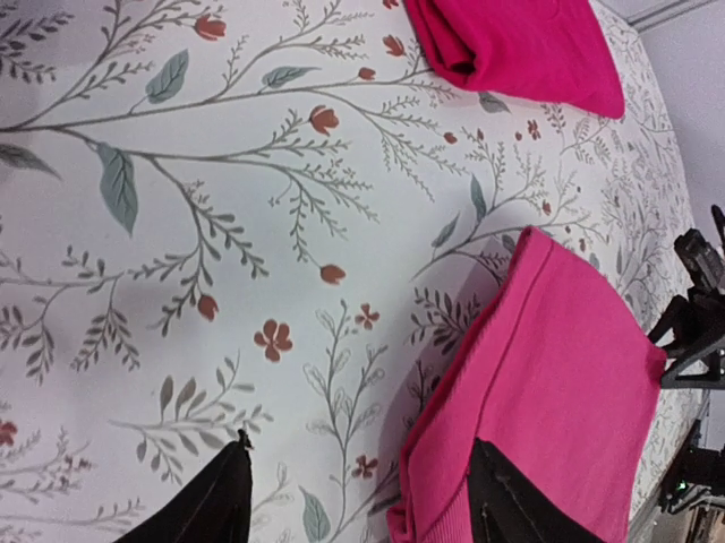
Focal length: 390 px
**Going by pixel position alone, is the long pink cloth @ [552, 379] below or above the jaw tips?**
The long pink cloth @ [552, 379] appears above the jaw tips in the frame.

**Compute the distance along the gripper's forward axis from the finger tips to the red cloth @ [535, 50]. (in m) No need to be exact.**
The red cloth @ [535, 50]: 0.20 meters.

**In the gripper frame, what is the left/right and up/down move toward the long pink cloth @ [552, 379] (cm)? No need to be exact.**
In the gripper's frame, pointing the fingers straight at the long pink cloth @ [552, 379] calls for a shift of 11 centimeters right and 6 centimeters down.

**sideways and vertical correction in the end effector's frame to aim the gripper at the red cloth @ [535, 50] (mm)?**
In the gripper's frame, pointing the fingers straight at the red cloth @ [535, 50] calls for a shift of 119 millimeters right and 127 millimeters up.

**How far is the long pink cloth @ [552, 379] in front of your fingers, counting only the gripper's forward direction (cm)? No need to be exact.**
About 9 centimeters along the axis.

